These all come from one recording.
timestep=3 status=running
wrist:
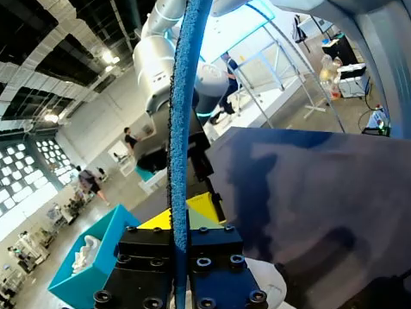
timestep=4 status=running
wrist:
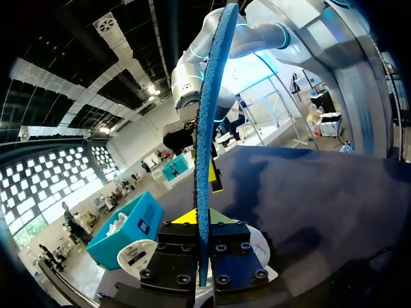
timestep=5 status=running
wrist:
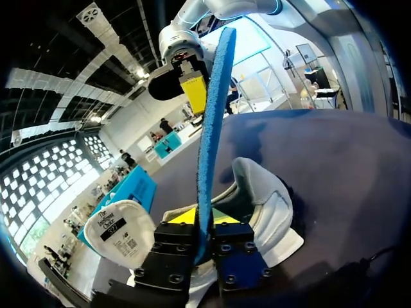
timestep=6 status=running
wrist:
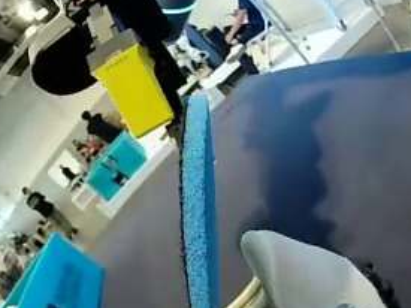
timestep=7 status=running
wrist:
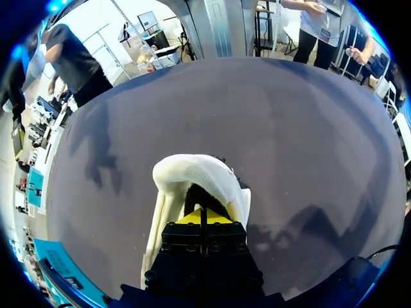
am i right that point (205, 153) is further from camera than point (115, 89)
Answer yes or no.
no
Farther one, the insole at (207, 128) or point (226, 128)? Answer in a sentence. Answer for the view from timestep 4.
Point (226, 128) is further away.
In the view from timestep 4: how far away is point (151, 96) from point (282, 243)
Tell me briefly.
~27 ft
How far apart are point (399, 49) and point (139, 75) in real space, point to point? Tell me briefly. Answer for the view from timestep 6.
Roughly 8 ft in a straight line.
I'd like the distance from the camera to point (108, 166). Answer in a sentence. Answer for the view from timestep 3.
The depth is 22 ft.
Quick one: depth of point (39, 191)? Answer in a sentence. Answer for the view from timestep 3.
That's 17 ft.
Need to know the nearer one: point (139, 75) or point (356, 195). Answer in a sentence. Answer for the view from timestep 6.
Point (139, 75) is in front.
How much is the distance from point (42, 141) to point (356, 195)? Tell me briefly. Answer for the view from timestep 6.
Looks like 25 ft.
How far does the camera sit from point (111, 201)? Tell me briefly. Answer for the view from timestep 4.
20 ft, roughly.
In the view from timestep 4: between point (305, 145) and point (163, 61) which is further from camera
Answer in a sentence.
Point (163, 61) lies farther out.
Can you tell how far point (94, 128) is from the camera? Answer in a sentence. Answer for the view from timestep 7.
It's 1 ft away.
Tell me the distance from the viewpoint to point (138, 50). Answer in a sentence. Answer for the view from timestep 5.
Point (138, 50) sits about 14 ft away.
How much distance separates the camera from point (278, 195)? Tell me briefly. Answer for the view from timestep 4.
Approximately 1 ft.
